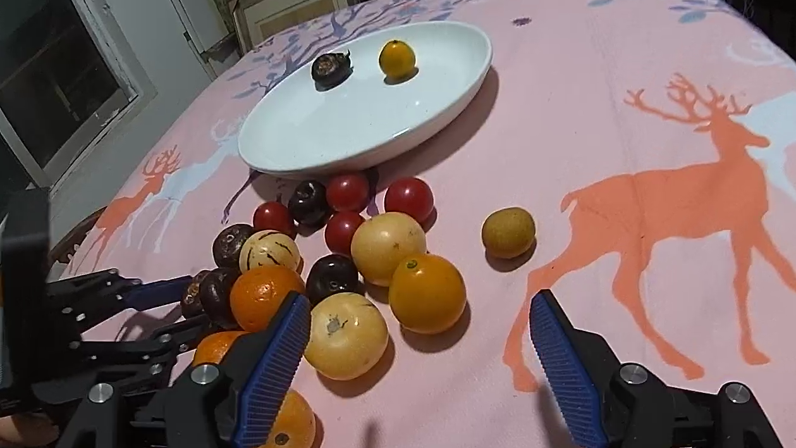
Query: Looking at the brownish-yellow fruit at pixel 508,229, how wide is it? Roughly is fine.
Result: 27 mm wide.
